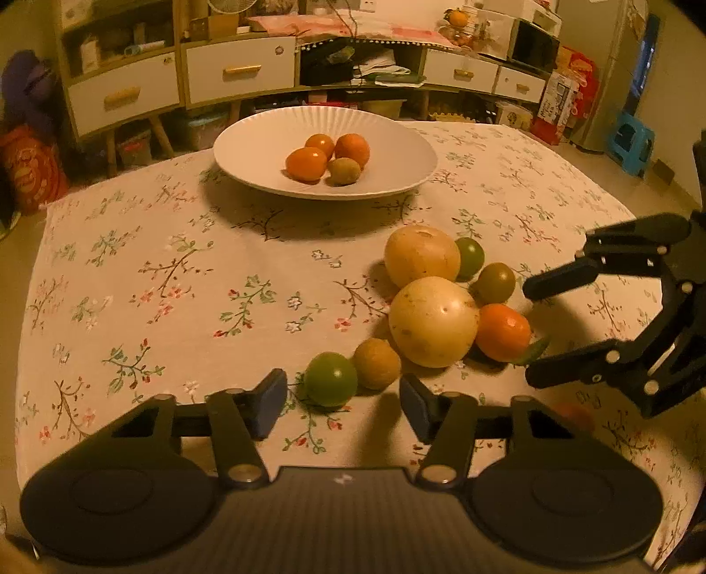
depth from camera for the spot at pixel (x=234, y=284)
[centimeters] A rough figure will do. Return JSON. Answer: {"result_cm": 21}
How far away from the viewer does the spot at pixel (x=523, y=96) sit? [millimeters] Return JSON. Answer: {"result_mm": 1358}
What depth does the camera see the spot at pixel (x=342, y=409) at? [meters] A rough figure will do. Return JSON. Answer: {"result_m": 0.16}
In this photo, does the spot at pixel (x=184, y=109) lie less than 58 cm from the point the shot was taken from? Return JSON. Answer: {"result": false}
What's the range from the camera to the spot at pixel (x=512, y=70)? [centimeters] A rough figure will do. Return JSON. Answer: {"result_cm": 120}
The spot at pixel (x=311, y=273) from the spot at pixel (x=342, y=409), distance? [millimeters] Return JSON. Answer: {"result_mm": 99}
